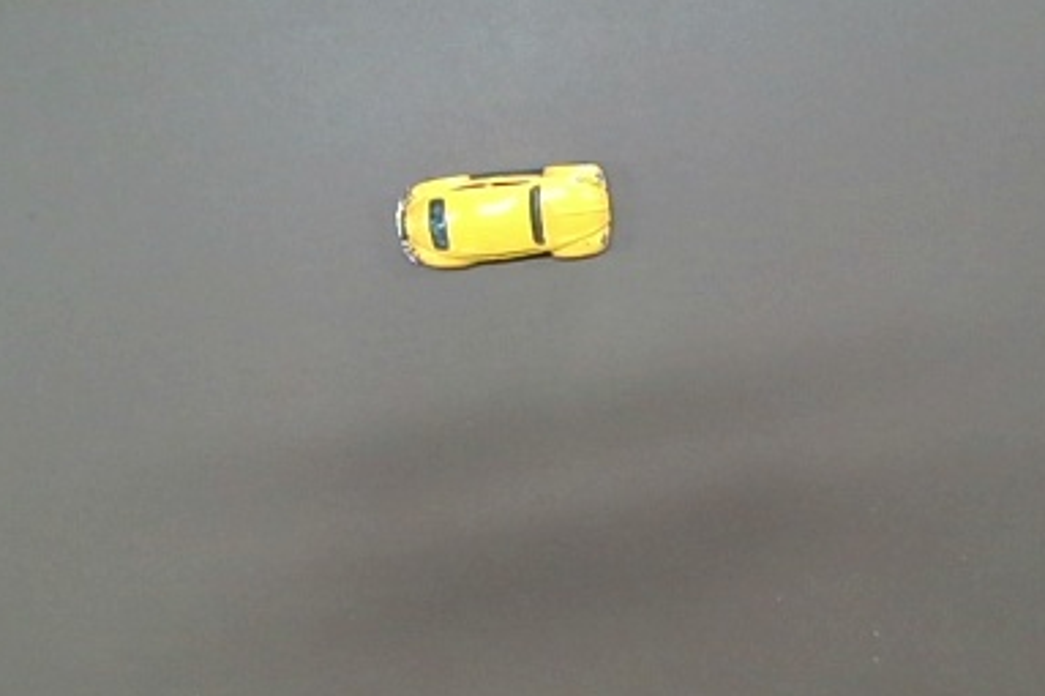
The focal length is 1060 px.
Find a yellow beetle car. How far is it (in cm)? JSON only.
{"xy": [503, 214], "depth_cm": 53.2}
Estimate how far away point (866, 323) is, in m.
0.57
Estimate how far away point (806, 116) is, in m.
0.56
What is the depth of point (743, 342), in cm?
57.6
